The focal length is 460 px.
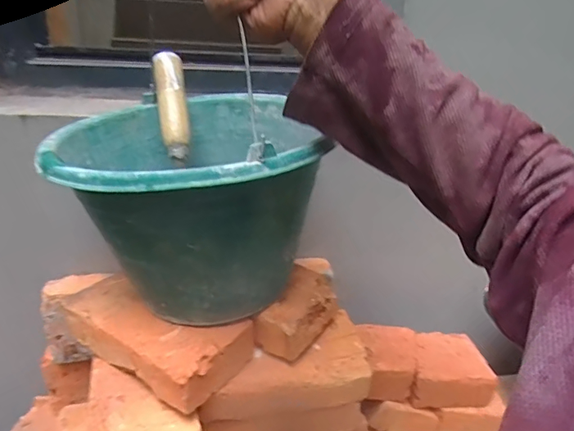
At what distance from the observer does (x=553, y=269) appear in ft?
0.81

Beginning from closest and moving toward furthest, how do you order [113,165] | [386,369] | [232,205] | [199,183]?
[199,183] → [232,205] → [113,165] → [386,369]

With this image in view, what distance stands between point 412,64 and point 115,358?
38.4 cm

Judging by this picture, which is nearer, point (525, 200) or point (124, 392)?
point (525, 200)

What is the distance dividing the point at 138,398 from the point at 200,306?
10.8 cm

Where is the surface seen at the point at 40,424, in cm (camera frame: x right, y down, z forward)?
(-34.0, 28.8, 63.9)

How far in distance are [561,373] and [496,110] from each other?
0.18m

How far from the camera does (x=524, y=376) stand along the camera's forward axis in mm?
211

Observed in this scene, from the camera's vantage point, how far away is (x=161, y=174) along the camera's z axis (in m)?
0.33

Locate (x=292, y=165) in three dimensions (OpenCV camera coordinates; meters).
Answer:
(0.004, -0.040, 0.365)

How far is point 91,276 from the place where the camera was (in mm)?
611

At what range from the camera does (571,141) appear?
1.10m

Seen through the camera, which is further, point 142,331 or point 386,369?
point 386,369

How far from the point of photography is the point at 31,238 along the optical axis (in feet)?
1.96

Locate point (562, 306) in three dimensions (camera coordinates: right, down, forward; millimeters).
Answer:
(128, 42, 216)

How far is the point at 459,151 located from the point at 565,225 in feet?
0.26

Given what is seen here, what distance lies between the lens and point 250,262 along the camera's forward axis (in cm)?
42.1

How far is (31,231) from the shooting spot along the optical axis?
593 mm

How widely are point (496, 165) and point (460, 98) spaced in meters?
0.05

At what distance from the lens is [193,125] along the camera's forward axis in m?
0.56

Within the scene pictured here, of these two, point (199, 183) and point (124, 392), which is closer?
point (199, 183)

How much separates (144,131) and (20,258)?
0.812ft

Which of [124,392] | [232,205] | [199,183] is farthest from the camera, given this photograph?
[124,392]
